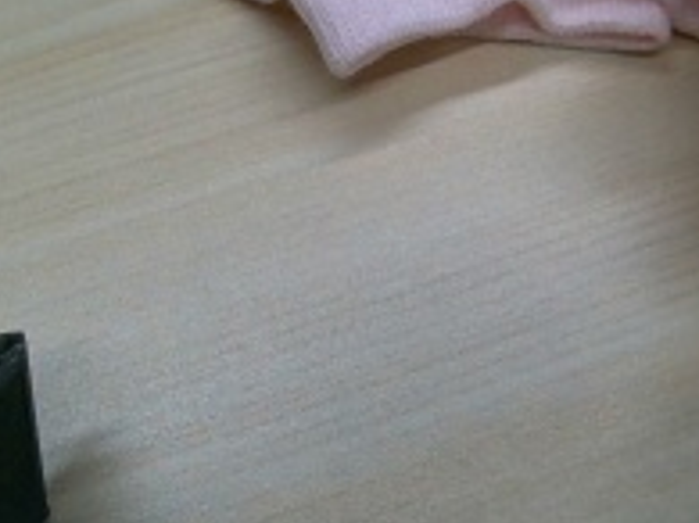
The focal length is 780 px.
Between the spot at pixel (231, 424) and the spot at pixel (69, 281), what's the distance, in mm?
33
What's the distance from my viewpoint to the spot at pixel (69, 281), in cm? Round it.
11
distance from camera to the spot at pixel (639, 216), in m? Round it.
0.12
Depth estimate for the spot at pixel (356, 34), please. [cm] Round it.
12
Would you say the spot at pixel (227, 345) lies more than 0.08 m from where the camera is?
Yep
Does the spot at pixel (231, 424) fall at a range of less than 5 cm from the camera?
Nope
